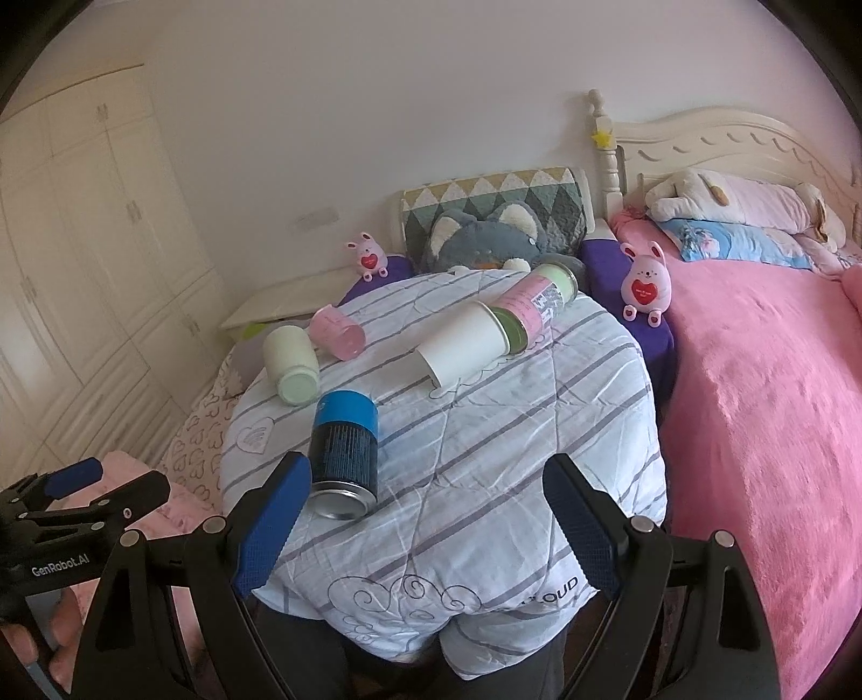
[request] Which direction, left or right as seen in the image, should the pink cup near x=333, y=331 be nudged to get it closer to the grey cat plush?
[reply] Right.
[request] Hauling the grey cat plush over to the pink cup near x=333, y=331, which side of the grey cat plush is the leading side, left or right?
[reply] Left.
